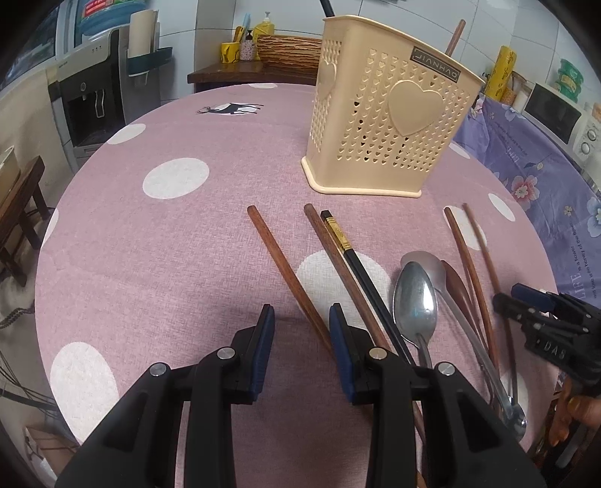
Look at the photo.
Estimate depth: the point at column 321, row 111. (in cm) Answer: 16.8 centimetres
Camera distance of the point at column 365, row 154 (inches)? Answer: 7.1 inches
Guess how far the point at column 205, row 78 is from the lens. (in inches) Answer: 22.6 inches
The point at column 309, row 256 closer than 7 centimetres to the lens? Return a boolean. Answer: False
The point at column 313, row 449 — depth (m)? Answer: 0.087 metres
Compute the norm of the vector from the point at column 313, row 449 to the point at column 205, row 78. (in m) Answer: 0.915 metres
